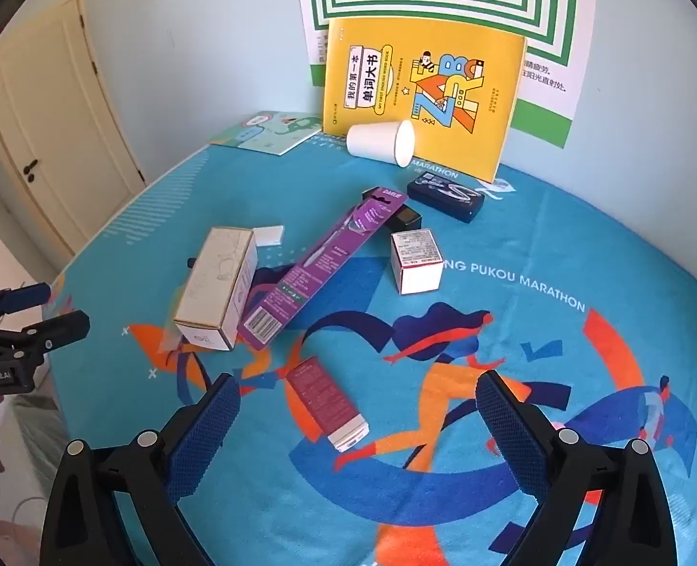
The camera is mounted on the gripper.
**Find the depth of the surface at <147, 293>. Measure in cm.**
around 31.7 centimeters

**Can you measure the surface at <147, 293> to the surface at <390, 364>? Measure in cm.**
around 30.9 centimeters

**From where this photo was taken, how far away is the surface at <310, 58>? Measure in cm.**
around 47.1 centimeters

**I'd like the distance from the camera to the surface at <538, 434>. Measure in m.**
around 0.064 meters

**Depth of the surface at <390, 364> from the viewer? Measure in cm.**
around 24.0 centimeters

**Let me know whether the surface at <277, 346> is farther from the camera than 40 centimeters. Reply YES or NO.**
NO

